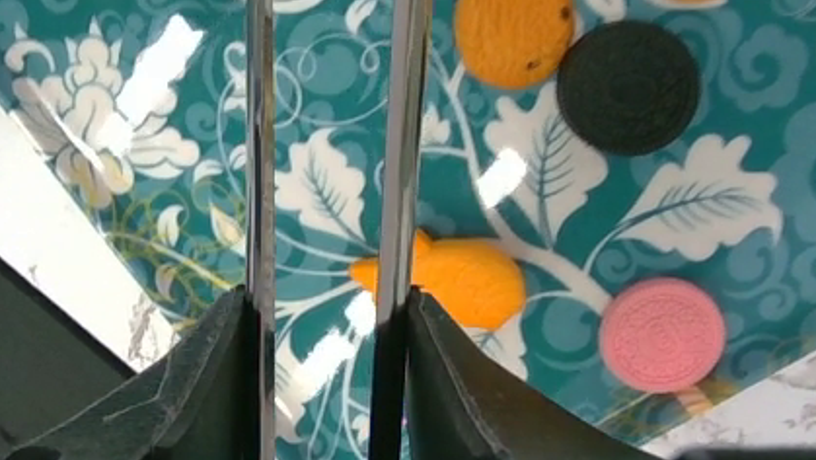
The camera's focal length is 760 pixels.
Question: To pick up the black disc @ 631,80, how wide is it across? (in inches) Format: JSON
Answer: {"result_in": 1.8}

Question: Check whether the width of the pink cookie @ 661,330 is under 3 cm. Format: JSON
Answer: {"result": false}

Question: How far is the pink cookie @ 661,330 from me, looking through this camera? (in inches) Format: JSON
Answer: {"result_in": 11.0}

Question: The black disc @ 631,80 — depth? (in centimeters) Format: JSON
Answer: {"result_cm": 25.4}

